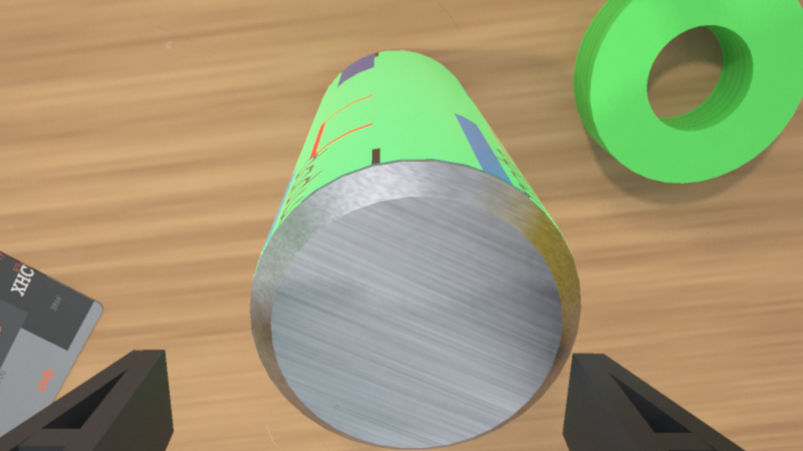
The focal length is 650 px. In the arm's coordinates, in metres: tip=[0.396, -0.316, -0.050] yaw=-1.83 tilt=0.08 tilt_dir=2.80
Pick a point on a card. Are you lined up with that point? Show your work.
Card: at (10, 339)
Where the gripper would land: (369, 383)
Offset right in the picture: about -0.143 m
Offset up in the picture: about -0.073 m (as if seen from straight overhead; perspective puts the point's pixel above the landing spot)
Picture right, in the arm's axes = (cos(yaw), sin(yaw)) = (cos(-1.83), sin(-1.83)) = (-0.256, -0.967)
Picture up, in the arm's axes = (-sin(yaw), cos(yaw)) = (0.967, -0.256)
Move = offset right * picture right + offset up * picture up = -0.143 * (-0.256, -0.967) + (-0.073) * (0.967, -0.256) = (-0.034, 0.157) m
Target = tip + move = (0.396, -0.316) + (-0.034, 0.157) = (0.362, -0.159) m
Length of the move = sqrt((-0.034)^2 + 0.157^2) = 0.161 m
Lined up (within 0.02 m)? 0.161 >= 0.02, so no
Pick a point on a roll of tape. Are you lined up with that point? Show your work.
Roll of tape: at (727, 114)
Where the gripper would land: (369, 383)
Offset right in the picture: about 0.112 m
Offset up in the picture: about 0.022 m
Picture right, in the arm's axes = (cos(yaw), sin(yaw)) = (cos(-1.83), sin(-1.83)) = (-0.256, -0.967)
Picture up, in the arm's axes = (-sin(yaw), cos(yaw)) = (0.967, -0.256)
Move = offset right * picture right + offset up * picture up = 0.112 * (-0.256, -0.967) + 0.022 * (0.967, -0.256) = (-0.007, -0.114) m
Target = tip + move = (0.396, -0.316) + (-0.007, -0.114) = (0.389, -0.430) m
Length of the move = sqrt((-0.007)^2 + (-0.114)^2) = 0.114 m
Lined up (within 0.02 m)? 0.114 >= 0.02, so no
